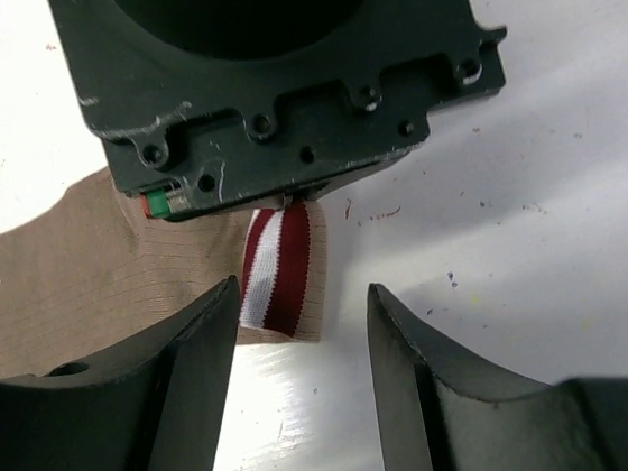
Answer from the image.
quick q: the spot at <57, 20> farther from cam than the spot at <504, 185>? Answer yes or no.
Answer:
no
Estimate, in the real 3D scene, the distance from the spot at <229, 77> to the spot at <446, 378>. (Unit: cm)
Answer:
6.4
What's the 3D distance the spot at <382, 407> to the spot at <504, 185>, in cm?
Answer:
11.2
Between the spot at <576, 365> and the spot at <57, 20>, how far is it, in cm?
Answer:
19.4
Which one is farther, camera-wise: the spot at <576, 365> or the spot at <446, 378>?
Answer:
spot at <576, 365>
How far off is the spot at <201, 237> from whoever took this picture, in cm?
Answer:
19.9
